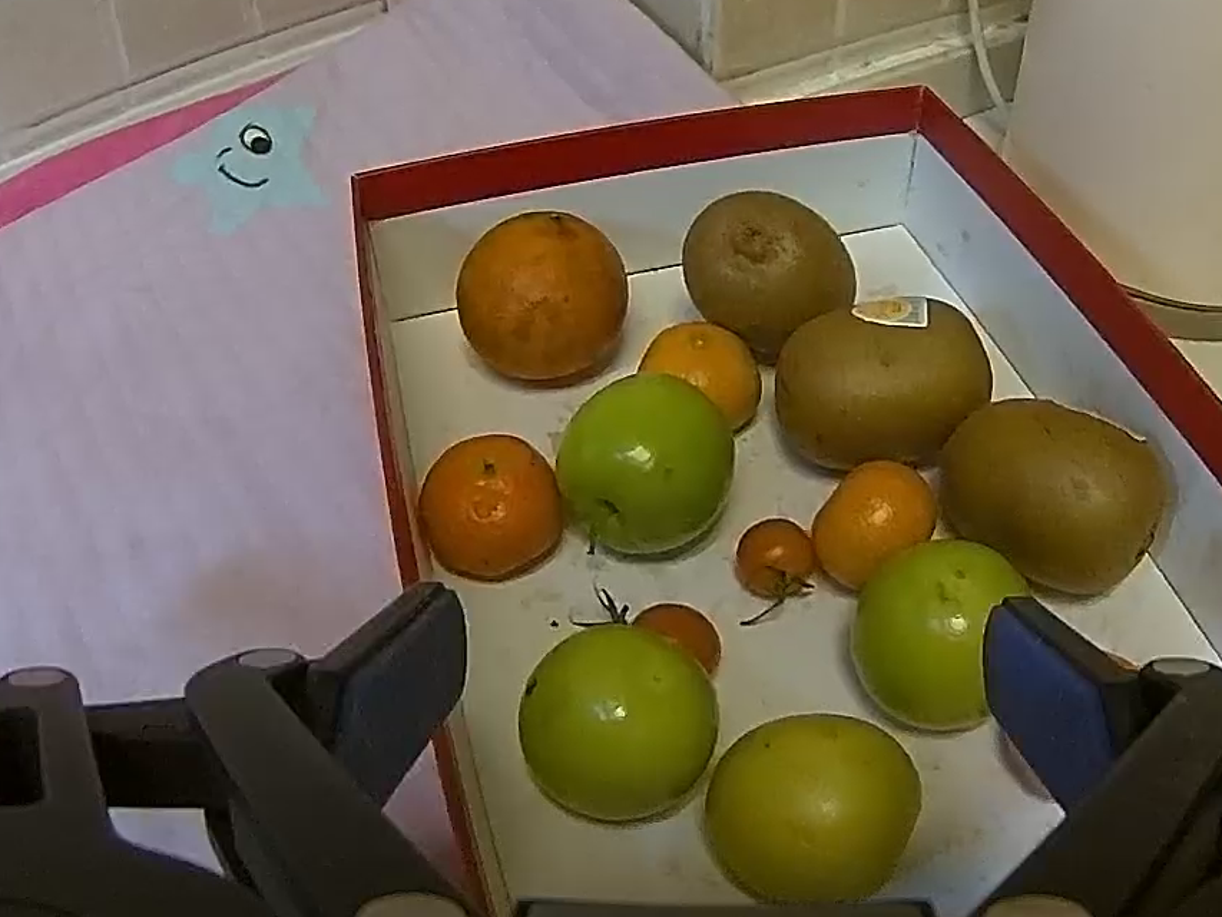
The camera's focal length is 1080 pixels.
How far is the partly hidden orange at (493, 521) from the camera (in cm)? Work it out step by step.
Actual span: about 4.0 cm
Edges: (469, 439), (510, 575)
Span in pixels = sqrt((510 - 469)^2 + (575 - 439)^2) = 142 px
Distance = focal length * actual span / span in pixels = 1080 * 4.0 / 142 = 30.4 cm
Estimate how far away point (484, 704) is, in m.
0.27
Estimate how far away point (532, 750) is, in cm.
23.6
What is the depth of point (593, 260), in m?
0.34
